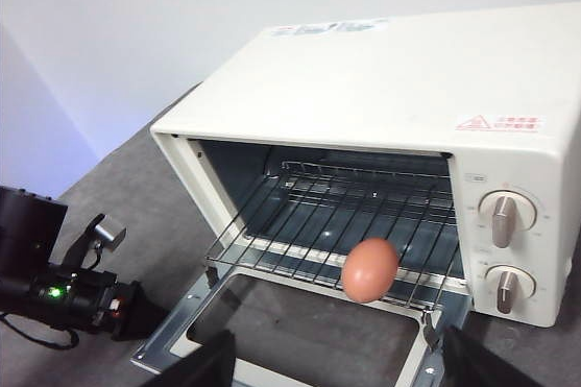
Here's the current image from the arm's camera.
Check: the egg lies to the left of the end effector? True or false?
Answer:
false
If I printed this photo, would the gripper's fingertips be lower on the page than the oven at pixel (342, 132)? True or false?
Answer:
true
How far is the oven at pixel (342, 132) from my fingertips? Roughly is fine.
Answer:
0.24m
